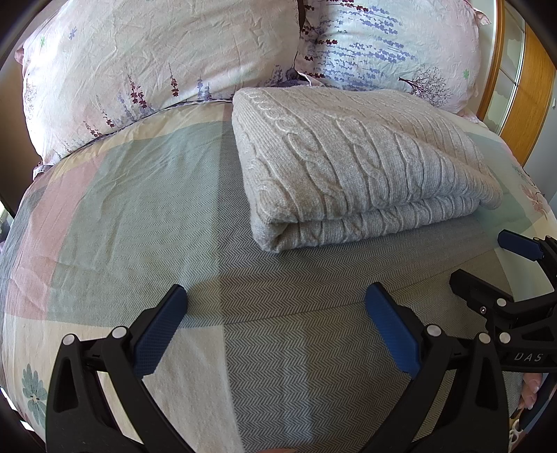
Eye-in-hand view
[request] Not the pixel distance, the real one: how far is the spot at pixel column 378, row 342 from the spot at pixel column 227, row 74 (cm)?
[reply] 31.8
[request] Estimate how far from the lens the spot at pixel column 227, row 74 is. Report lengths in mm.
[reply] 218
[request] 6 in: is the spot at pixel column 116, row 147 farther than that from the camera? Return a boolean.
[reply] True
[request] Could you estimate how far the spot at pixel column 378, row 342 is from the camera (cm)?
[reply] 9.7
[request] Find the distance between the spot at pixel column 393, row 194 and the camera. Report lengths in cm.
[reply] 10.6
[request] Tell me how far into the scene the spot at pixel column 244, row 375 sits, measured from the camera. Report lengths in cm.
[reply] 8.9
